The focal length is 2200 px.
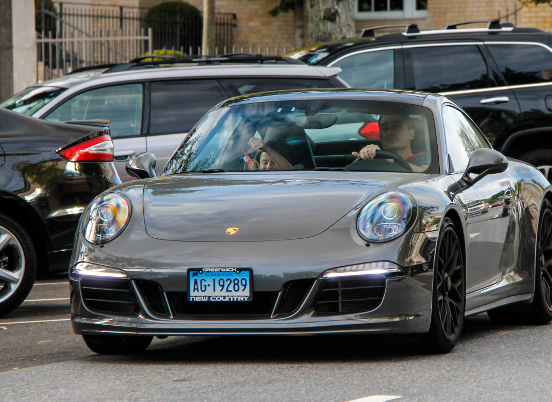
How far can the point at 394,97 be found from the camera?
509 inches

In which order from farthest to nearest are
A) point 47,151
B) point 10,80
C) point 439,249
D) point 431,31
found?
point 10,80
point 431,31
point 47,151
point 439,249

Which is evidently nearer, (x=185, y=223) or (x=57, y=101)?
(x=185, y=223)

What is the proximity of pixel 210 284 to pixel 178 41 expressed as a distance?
49.4 m

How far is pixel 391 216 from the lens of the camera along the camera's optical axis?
1058cm

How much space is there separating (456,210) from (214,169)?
1.65m

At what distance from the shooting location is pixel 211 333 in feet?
34.0

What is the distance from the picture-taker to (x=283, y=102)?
13.1m

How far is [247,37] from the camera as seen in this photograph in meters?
63.7

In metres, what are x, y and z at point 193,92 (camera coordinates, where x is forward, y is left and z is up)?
(20.67, 0.77, 1.02)

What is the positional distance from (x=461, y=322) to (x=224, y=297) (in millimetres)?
1639

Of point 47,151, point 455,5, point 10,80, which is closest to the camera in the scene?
point 47,151

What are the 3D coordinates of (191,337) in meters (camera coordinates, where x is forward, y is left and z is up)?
(13.12, 0.50, -0.81)

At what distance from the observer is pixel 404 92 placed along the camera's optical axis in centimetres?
1325

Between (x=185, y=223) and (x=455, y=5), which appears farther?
(x=455, y=5)

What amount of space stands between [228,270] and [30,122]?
553 cm

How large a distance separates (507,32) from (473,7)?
121 feet

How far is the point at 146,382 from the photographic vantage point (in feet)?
32.7

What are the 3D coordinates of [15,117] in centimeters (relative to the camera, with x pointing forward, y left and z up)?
(1556, 184, 59)

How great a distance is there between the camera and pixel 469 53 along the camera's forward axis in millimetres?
22932

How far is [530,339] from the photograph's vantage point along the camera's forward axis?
12354 mm

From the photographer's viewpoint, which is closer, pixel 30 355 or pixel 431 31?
pixel 30 355

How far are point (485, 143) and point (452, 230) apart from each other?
10.5 ft
